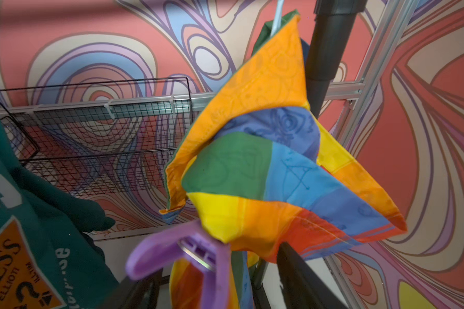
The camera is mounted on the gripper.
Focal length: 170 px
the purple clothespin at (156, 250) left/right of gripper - left
